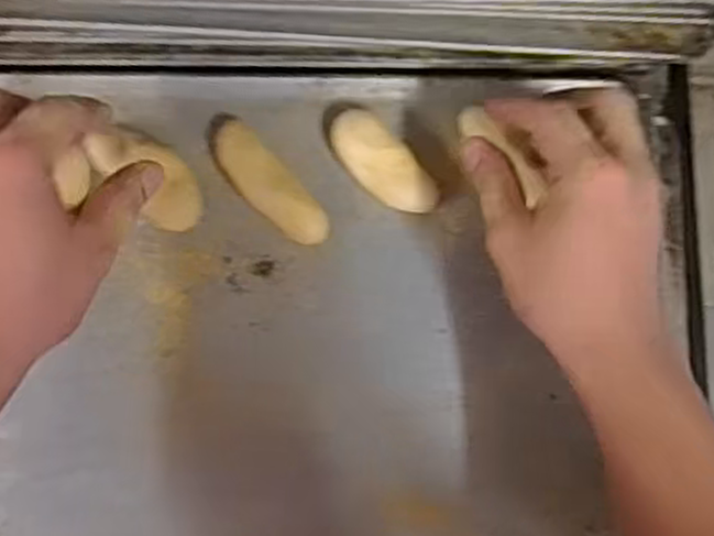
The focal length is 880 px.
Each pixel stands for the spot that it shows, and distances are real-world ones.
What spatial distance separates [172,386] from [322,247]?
4.66 inches

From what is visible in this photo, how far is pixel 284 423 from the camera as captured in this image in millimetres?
508

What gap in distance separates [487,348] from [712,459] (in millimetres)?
155

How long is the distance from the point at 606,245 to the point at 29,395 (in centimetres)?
32.5

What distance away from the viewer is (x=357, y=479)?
506mm

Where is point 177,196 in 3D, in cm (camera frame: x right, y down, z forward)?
(-10.3, -4.1, 50.1)

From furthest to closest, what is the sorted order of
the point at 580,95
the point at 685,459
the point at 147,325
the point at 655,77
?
the point at 655,77 → the point at 147,325 → the point at 580,95 → the point at 685,459

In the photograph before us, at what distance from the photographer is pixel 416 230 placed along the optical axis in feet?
1.71

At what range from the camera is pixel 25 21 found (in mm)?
441

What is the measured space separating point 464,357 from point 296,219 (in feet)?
0.42

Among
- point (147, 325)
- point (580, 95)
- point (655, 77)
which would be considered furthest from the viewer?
point (655, 77)

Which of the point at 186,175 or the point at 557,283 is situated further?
the point at 186,175

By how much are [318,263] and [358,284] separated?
0.03m

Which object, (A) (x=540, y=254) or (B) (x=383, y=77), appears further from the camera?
(B) (x=383, y=77)

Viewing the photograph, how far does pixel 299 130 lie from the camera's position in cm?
52.6

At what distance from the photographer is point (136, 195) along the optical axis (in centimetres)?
42.6

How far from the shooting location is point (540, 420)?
50.9 centimetres

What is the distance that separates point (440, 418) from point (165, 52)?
259 mm

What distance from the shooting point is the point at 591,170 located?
411mm

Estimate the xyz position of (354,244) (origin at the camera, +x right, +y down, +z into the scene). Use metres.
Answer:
(-0.001, -0.014, 0.519)

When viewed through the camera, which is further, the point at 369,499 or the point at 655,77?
the point at 655,77

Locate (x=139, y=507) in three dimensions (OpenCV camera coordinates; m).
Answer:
(-0.122, 0.135, 0.491)

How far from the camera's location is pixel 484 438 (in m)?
0.51
